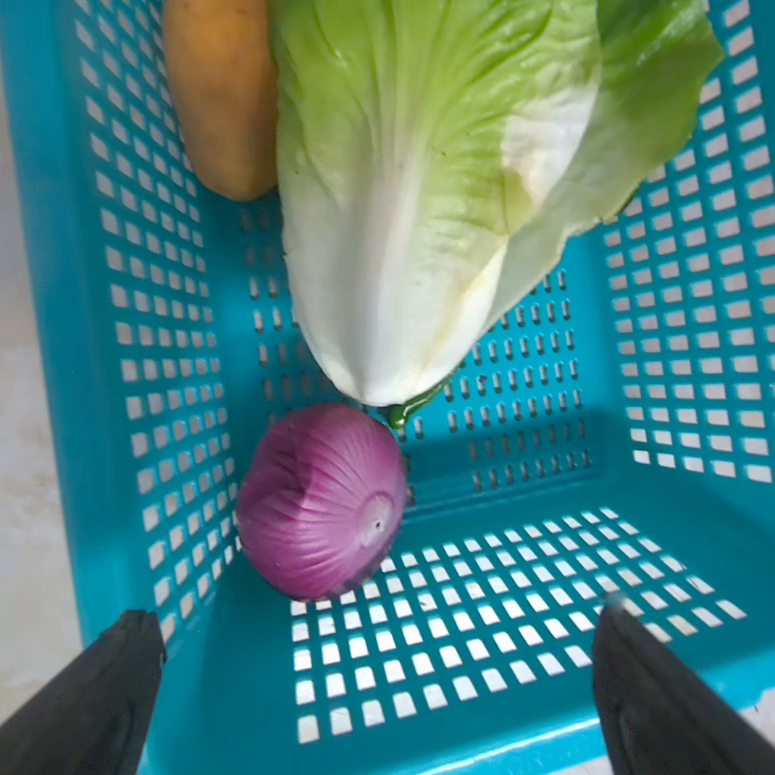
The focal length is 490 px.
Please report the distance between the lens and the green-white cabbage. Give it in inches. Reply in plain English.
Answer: It's 6.1 inches away.
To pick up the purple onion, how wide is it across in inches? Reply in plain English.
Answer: Maybe 2.5 inches.
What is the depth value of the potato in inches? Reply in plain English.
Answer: It's 7.2 inches away.
